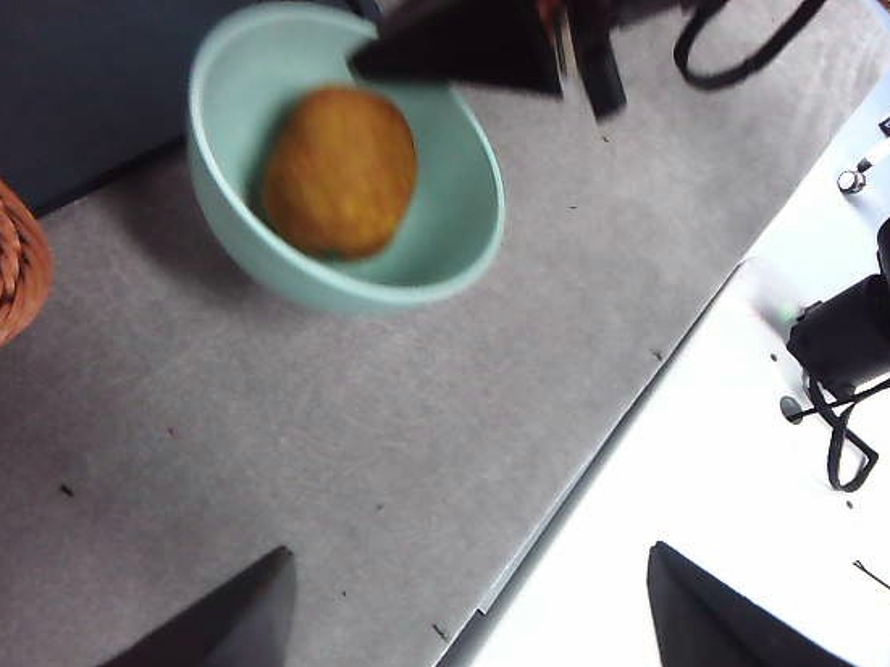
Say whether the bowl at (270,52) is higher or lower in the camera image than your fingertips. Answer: higher
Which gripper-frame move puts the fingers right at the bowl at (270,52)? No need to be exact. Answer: 8 centimeters to the left, 9 centimeters up, 22 centimeters forward
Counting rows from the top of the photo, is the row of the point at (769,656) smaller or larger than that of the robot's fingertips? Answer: larger
